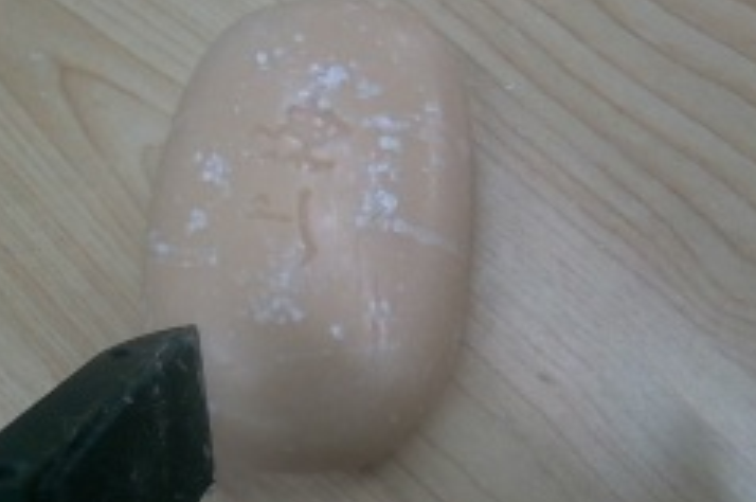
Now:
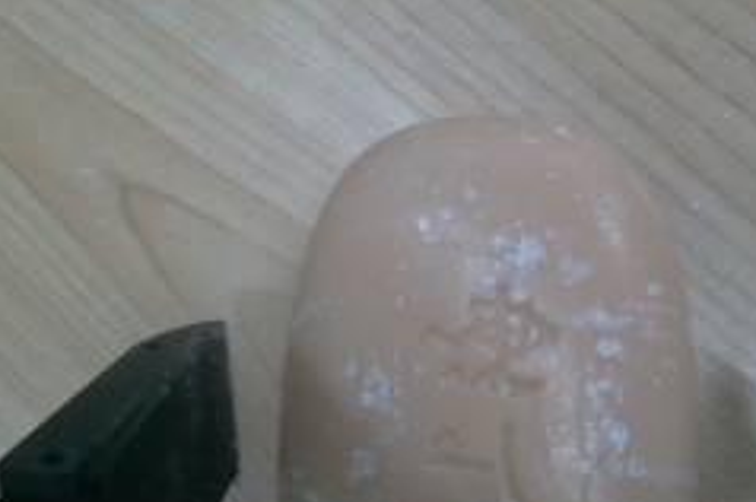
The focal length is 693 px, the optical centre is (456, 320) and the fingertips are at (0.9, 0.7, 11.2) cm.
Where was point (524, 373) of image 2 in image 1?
[321, 157]
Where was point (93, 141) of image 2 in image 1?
[43, 34]
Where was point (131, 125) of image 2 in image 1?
[74, 23]
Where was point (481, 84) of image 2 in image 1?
out of view
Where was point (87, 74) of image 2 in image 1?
out of view
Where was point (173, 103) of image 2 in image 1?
[108, 7]
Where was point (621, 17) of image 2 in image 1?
out of view
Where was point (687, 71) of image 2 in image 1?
out of view
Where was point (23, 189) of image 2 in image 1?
out of view
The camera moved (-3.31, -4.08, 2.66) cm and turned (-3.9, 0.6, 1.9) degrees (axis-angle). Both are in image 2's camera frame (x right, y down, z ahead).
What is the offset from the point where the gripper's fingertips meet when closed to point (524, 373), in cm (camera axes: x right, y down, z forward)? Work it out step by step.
In image 1: (321, 157)
Lens distortion: small
Corrected for the turn = (321, 157) rotated by (3.9, -0.6, -1.9) degrees = (305, 111)
Parallax in y = 111 - 373 = -262 px
Pixels from centre = 111 - 320 = -209 px
Depth = (focal length * move down - pixels from centre * move ahead) / parallax = (693 * (-4.08) - (-209) * 2.66) / (-262) = (-2827.44 - (-555.94)) / (-262) = -2271.5 / (-262) = 8.7 cm
Right of the camera = (x - centre x) * depth / focal length = (524 - 456) * 8.7 / 693 = 0.9 cm
Down from the camera = (y - centre y) * depth / focal length = (373 - 320) * 8.7 / 693 = 0.7 cm
Offset = (right, down, depth) - fingertips = (0.9, 0.7, 8.7) - (0.9, 0.7, 11.2) = (0.0, 0.0, -2.5) cm
Between the fingers? yes
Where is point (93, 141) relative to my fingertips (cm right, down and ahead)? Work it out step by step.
In image 1: (43, 34)
Lens distortion: small
Corrected for the turn = (43, 34) rotated by (3.9, -0.6, -1.9) degrees = (10, -10)
Parallax in y = -10 - 141 = -151 px
Pixels from centre = -10 - 320 = -330 px
Depth = (focal length * move down - pixels from centre * move ahead) / parallax = (693 * (-4.08) - (-330) * 2.66) / (-151) = (-2827.44 - (-877.8)) / (-151) = -1949.64 / (-151) = 12.9 cm
Right of the camera = (x - centre x) * depth / focal length = (93 - 456) * 12.9 / 693 = -6.8 cm
Down from the camera = (y - centre y) * depth / focal length = (141 - 320) * 12.9 / 693 = -3.3 cm
Offset = (right, down, depth) - fingertips = (-6.8, -3.3, 12.9) - (0.9, 0.7, 11.2) = (-7.7, -4.0, 1.7) cm
Between the fingers? no
